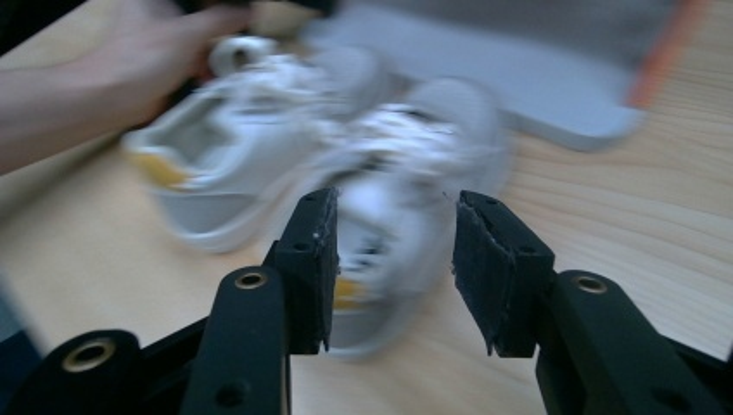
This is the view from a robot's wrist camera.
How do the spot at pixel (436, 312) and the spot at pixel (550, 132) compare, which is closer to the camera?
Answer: the spot at pixel (436, 312)
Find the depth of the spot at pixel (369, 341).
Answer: 164 mm
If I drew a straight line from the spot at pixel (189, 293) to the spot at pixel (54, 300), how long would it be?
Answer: 88 mm
